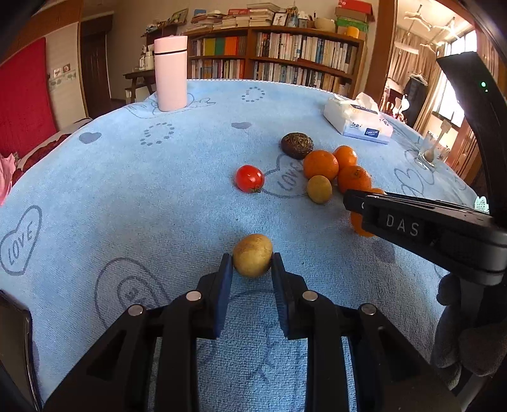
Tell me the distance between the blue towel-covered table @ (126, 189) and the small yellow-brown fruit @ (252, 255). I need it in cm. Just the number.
14
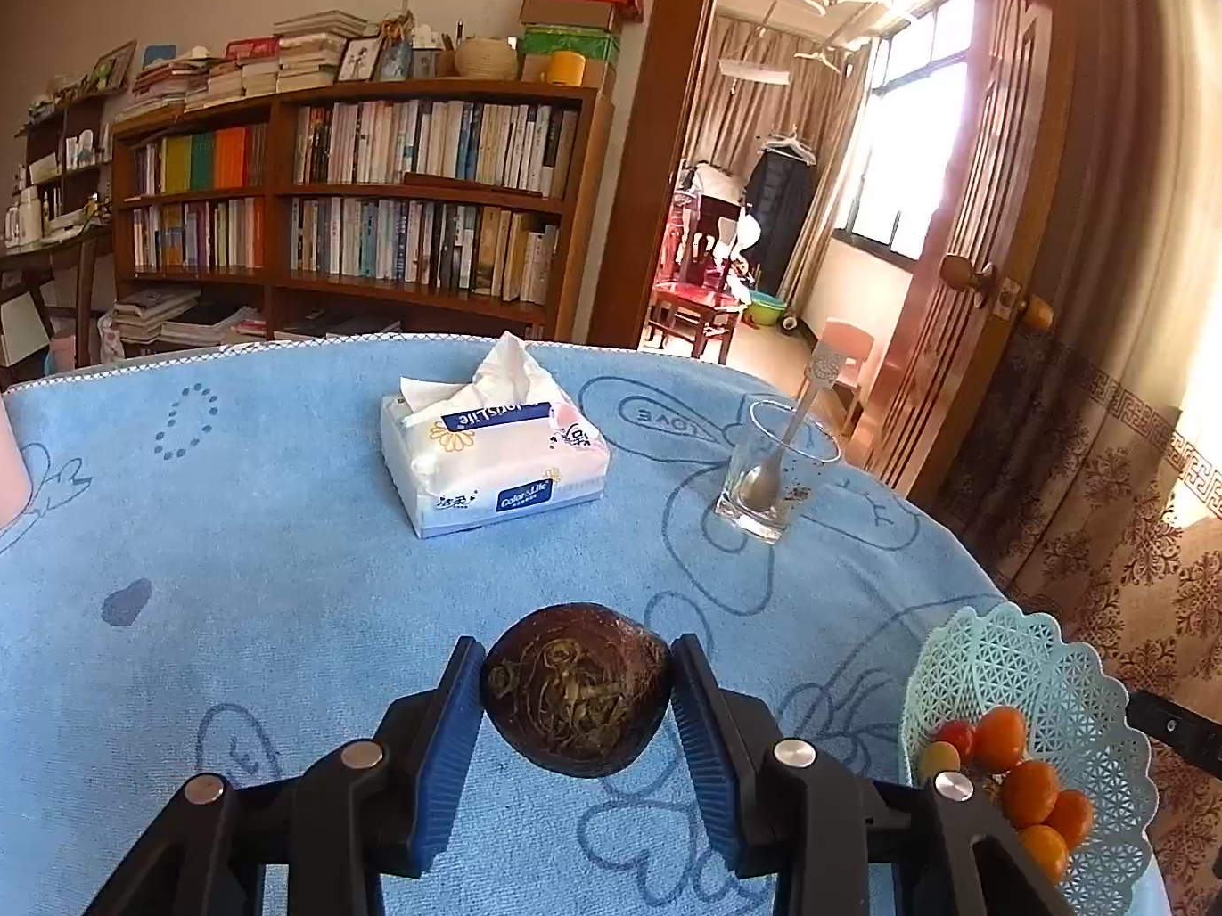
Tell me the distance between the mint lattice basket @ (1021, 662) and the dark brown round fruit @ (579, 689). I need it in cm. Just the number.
32
